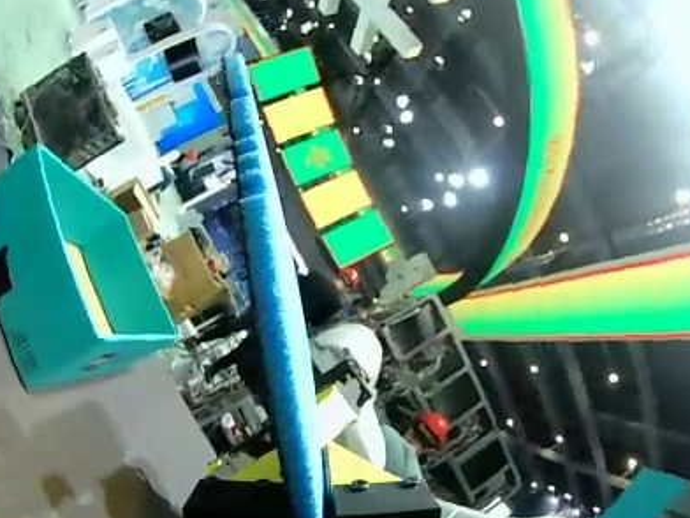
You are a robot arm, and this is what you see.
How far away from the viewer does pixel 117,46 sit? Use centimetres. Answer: Roughly 385.5 centimetres.
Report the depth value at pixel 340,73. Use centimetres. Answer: It's 700.7 centimetres away.
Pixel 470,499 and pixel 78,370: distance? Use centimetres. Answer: Looks like 281.9 centimetres.
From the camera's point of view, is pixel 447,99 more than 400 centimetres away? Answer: yes
